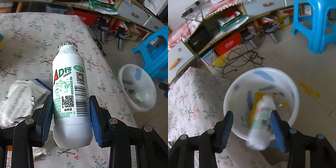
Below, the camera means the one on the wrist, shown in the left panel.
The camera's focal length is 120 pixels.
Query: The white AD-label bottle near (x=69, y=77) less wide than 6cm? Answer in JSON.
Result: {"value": true}
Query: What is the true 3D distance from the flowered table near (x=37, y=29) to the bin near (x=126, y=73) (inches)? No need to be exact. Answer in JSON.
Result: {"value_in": 14}
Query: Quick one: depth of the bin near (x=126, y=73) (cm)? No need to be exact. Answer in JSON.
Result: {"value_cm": 42}
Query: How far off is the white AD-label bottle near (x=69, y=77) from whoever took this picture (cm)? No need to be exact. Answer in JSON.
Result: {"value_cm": 11}
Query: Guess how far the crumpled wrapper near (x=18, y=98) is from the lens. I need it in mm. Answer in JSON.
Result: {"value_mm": 173}
